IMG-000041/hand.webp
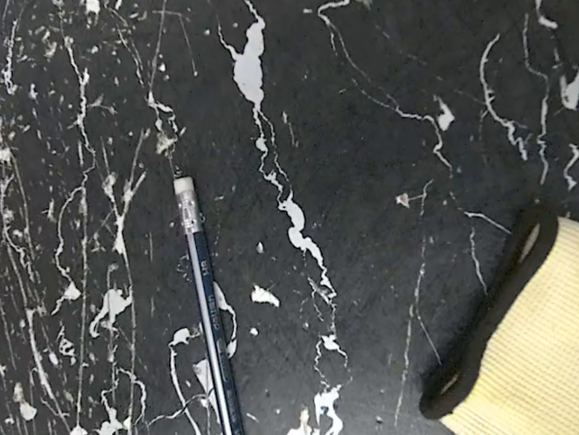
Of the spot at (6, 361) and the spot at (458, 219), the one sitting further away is the spot at (6, 361).
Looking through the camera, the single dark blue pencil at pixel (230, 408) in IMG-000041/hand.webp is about 214 millimetres away.
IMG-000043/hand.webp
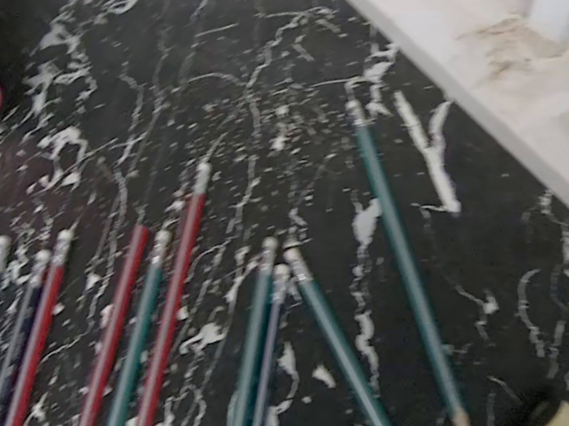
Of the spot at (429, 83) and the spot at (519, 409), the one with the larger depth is the spot at (429, 83).
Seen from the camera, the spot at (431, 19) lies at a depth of 329 millimetres.
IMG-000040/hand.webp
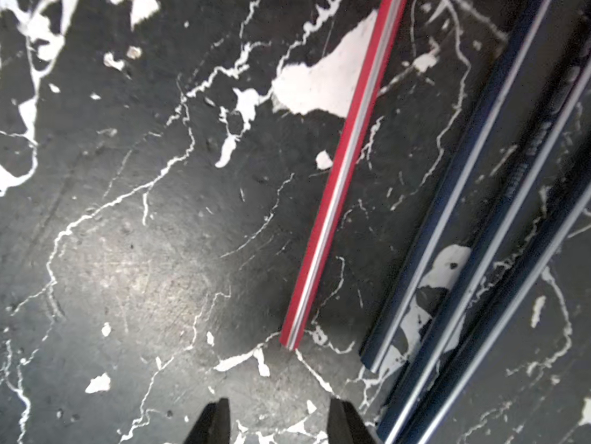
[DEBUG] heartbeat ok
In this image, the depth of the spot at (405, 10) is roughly 115 millimetres.
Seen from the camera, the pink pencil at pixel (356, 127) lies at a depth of 116 millimetres.
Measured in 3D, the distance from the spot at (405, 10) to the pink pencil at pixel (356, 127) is 38 millimetres.
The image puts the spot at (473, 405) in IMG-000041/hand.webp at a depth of 192 millimetres.
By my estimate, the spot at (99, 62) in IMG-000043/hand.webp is 362 millimetres from the camera.
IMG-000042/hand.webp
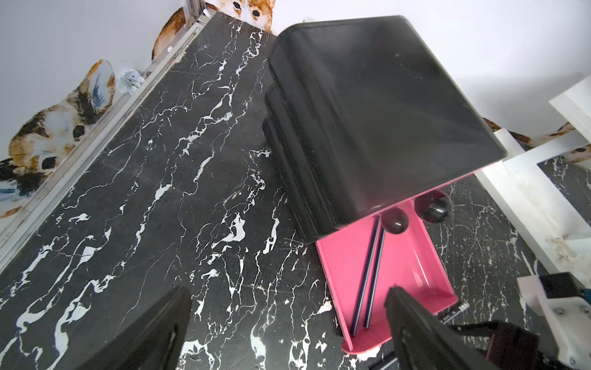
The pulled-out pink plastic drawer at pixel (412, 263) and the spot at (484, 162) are 195 millimetres apart.
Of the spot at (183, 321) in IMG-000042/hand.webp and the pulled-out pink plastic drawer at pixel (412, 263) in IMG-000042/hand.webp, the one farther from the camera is the pulled-out pink plastic drawer at pixel (412, 263) in IMG-000042/hand.webp.
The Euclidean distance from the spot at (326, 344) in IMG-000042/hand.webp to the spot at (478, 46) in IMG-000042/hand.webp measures 557 millimetres.
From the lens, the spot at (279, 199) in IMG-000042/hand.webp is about 334 millimetres away.
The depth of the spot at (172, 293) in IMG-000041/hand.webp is 224 millimetres.
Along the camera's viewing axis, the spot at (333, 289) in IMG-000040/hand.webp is 127 millimetres out.
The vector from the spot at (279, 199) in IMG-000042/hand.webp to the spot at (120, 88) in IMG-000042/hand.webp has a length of 370 millimetres.
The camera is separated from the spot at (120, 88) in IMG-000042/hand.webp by 398 millimetres.
